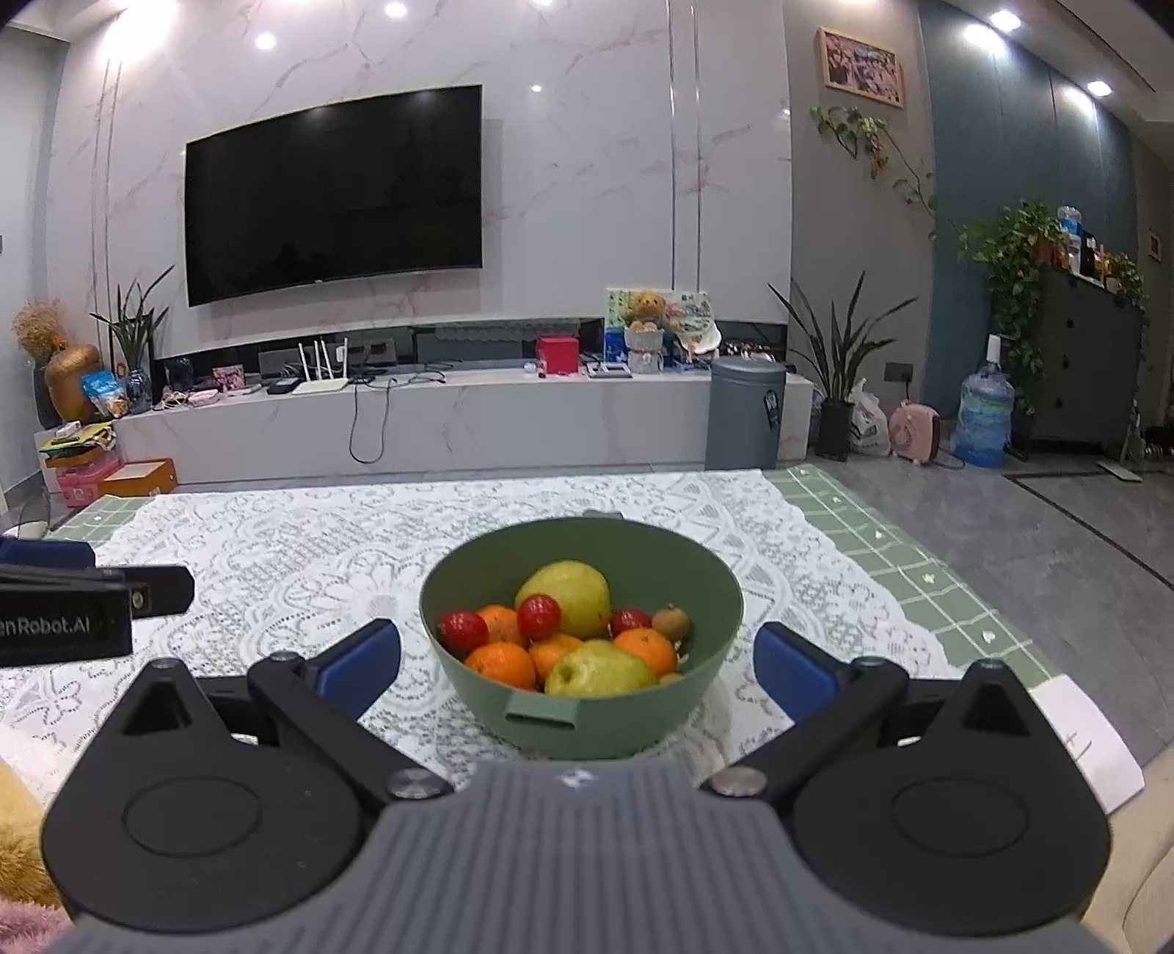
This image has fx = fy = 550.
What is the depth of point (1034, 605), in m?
1.04
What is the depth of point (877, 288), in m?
1.99
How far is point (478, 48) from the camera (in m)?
1.51
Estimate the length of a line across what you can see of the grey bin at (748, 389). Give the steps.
Actual size ≈ 23.7 cm
Opposite edges: (709, 412), (781, 417)
Apparent size = √((781 − 709)² + (417 − 412)²) = 72 px
